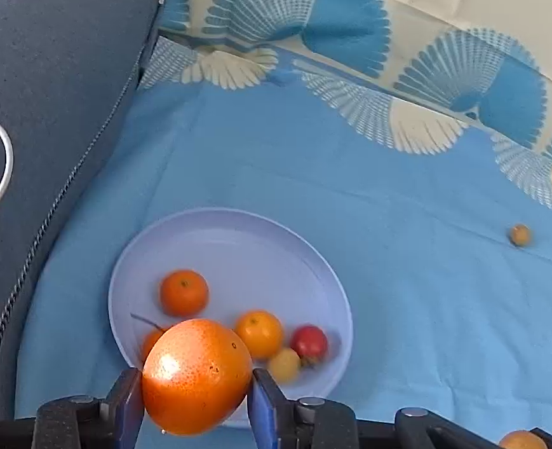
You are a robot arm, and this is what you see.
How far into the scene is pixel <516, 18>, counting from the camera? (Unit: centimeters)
60.1 centimeters from the camera.
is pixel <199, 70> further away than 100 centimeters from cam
no
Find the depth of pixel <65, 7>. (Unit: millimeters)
I'd say 383 millimeters.
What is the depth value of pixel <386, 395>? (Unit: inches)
15.0 inches or so.
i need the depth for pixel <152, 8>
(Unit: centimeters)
It's 54.9 centimeters away.
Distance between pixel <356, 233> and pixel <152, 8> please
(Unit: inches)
~14.8 inches
